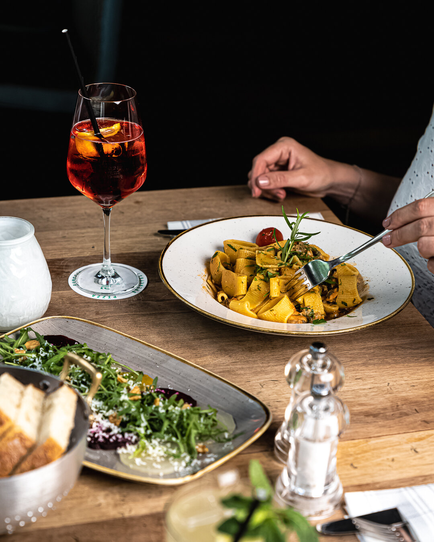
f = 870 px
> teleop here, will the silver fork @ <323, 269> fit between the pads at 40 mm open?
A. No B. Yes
B
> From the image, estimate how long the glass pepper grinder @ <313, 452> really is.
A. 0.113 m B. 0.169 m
A
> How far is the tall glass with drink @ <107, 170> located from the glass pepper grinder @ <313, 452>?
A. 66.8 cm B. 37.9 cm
B
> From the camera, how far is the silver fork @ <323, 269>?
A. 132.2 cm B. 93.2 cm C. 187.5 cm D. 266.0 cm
B
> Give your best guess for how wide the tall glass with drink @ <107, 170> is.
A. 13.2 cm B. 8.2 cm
B
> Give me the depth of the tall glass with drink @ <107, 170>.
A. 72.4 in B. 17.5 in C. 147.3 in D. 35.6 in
D
